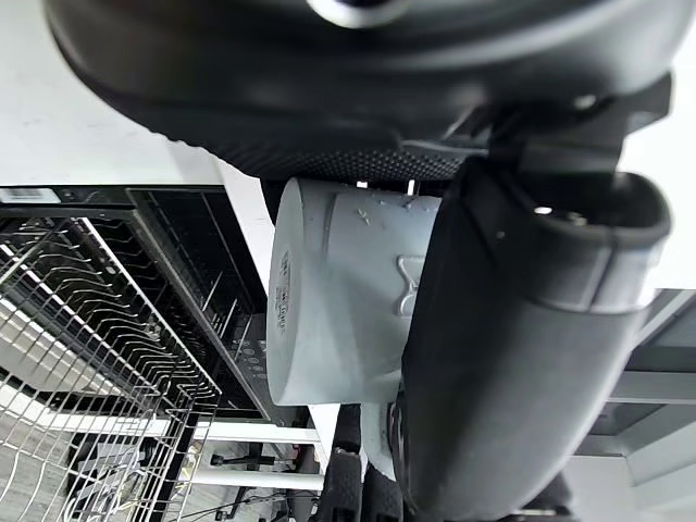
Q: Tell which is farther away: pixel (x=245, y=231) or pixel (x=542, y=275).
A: pixel (x=245, y=231)
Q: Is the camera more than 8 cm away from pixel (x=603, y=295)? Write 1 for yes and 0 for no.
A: 0
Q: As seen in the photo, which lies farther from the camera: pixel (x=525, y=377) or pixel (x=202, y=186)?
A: pixel (x=202, y=186)
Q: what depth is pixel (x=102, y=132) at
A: ~23.1 cm
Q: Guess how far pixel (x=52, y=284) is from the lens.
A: ~38.4 cm
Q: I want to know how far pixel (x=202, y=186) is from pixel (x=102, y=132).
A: ~7.2 cm
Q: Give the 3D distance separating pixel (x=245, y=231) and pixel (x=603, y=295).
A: ~24.1 cm
